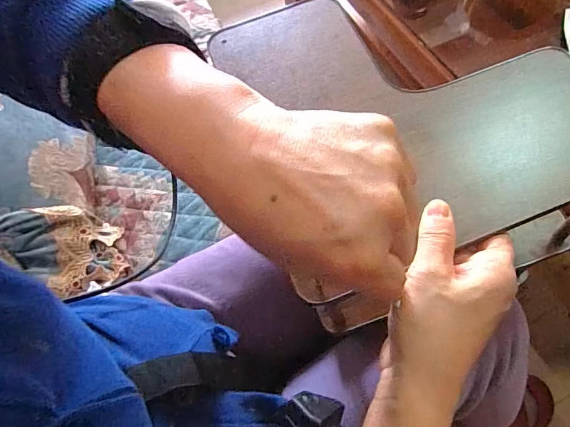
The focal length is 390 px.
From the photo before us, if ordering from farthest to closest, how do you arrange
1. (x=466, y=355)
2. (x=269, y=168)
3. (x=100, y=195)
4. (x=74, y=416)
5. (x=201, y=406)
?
(x=100, y=195)
(x=201, y=406)
(x=74, y=416)
(x=466, y=355)
(x=269, y=168)

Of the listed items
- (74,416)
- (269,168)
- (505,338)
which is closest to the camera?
(269,168)

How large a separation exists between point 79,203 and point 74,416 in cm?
47.2

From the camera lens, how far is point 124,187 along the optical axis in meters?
0.687

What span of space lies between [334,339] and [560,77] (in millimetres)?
319

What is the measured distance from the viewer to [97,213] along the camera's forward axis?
2.166ft

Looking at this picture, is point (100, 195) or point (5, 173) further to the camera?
point (100, 195)

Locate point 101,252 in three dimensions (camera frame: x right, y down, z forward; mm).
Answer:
(-260, 58, 622)

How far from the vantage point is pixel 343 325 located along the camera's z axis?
372mm

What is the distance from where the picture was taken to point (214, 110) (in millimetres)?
178

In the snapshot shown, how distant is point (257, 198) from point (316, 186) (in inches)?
1.01

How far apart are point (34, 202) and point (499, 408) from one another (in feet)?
2.219

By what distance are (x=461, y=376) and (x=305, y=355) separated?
0.227 m

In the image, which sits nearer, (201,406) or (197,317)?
(201,406)

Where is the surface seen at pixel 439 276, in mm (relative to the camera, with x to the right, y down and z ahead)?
(88, 36, 212)

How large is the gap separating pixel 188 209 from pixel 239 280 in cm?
24.1

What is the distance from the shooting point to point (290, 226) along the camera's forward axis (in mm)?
166

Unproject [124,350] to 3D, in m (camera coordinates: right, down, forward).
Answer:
(-0.123, 0.108, 0.331)

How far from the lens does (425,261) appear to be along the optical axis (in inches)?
8.68

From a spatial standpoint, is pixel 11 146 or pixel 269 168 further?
pixel 11 146

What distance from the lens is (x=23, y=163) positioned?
61.8cm

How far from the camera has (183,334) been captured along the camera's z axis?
362 millimetres

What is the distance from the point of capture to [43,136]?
25.63 inches
